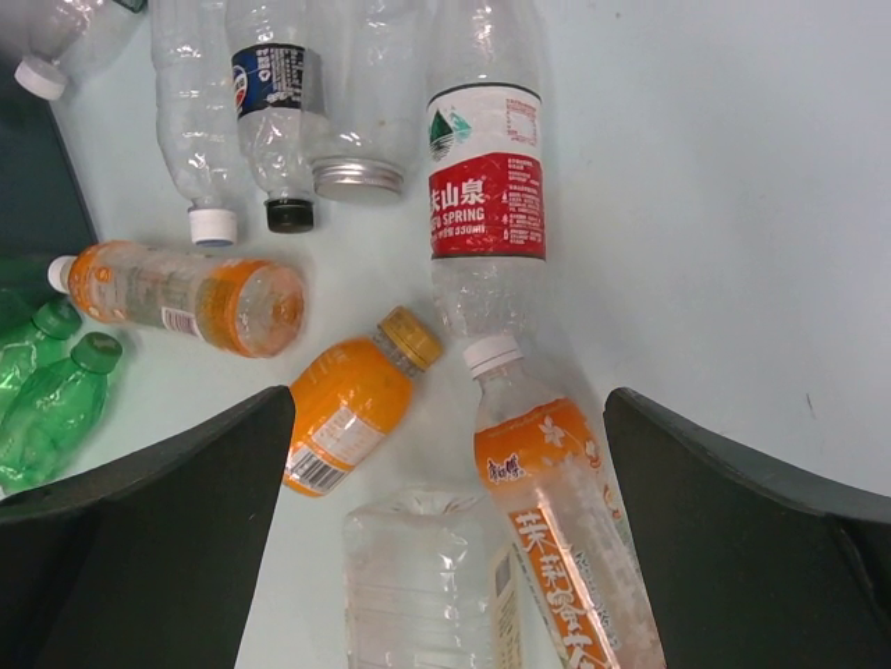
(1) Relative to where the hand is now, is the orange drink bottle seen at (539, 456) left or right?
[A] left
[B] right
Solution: [B] right
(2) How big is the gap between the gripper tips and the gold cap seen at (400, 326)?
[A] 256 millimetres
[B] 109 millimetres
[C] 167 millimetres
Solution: [C] 167 millimetres
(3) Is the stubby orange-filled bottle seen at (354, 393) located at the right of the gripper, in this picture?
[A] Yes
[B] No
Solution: [B] No
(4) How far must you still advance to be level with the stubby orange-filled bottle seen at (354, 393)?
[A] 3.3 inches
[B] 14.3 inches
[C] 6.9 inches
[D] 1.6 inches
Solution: [A] 3.3 inches
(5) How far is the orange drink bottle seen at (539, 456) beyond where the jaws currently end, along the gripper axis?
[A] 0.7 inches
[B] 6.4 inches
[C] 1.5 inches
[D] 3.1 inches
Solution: [C] 1.5 inches
